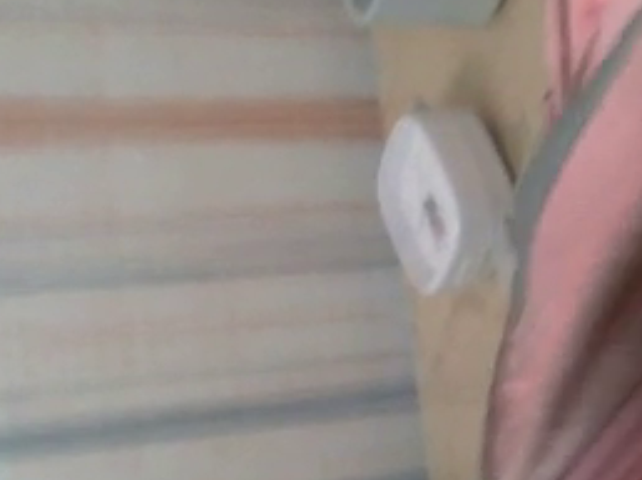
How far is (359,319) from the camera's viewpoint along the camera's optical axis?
77.1 cm

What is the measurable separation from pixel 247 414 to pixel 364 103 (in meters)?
0.27

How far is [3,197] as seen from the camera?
729 mm

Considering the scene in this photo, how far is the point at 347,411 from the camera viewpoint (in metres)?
0.75

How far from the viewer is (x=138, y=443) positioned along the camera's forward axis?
716 mm

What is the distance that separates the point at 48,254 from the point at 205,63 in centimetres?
18.6

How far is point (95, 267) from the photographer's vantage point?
734mm

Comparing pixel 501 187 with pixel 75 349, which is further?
pixel 75 349

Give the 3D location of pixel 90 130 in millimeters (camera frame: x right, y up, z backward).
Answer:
(-163, 77, -753)

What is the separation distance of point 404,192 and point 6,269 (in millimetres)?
302

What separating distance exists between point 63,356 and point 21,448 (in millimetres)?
68

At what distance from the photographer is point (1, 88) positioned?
2.436ft

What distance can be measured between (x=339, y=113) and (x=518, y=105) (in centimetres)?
29.3

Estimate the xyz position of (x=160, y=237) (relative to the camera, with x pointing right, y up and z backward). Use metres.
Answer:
(-0.115, 0.000, -0.750)

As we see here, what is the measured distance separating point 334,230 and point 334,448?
0.17m

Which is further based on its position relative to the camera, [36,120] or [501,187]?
[36,120]

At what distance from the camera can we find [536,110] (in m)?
0.50

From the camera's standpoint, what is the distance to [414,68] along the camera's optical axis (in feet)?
2.21

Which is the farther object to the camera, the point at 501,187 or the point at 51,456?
the point at 51,456

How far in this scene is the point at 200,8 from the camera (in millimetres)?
789

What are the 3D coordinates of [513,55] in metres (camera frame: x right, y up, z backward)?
(0.104, 0.098, -0.527)
